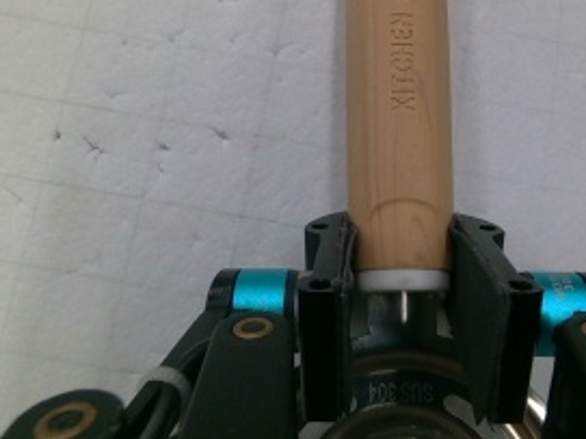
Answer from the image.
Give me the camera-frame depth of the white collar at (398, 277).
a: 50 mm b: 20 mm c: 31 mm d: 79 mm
d
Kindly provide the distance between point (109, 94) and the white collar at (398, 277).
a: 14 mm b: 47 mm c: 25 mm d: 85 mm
d
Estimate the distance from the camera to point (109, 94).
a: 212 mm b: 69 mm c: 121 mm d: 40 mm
c
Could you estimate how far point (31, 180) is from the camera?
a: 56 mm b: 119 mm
b
